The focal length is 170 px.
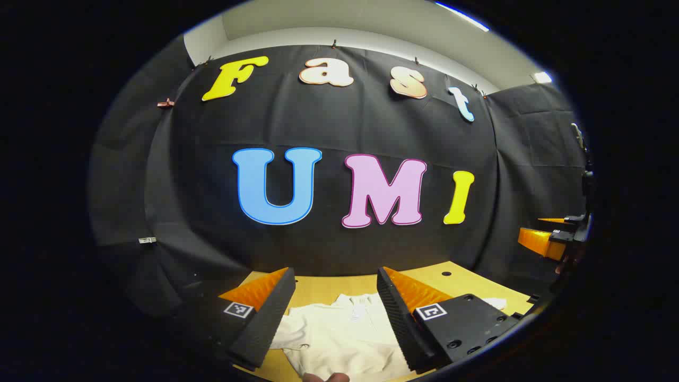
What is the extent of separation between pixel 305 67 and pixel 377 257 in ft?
3.435

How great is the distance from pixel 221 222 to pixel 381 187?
68.2cm

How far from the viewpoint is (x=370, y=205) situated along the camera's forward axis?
0.652 m

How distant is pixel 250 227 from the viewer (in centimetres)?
61.0

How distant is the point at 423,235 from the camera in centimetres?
71.1

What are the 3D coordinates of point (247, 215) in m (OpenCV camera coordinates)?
(-0.348, 0.090, 0.580)

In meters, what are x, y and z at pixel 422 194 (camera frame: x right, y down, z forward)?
(0.366, 0.000, 0.675)

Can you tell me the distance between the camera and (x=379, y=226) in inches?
26.66

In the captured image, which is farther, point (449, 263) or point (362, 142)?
point (449, 263)

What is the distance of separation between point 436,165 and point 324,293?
79.3cm

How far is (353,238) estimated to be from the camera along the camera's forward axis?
67.6cm

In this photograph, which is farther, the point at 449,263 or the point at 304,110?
the point at 449,263

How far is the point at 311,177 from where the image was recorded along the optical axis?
23.80 inches

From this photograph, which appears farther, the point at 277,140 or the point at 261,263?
the point at 261,263

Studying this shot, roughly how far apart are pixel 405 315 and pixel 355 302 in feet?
1.911

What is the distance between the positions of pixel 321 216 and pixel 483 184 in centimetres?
92.2

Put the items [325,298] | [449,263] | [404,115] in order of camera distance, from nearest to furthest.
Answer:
[325,298], [404,115], [449,263]

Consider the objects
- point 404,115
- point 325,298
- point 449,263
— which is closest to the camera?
point 325,298

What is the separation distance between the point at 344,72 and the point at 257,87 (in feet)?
1.316

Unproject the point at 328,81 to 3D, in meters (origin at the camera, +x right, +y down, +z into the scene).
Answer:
(-0.045, -0.564, 0.590)

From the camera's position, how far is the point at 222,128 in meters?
0.522

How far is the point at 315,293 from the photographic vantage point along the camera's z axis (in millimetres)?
579

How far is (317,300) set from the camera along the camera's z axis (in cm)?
53.4
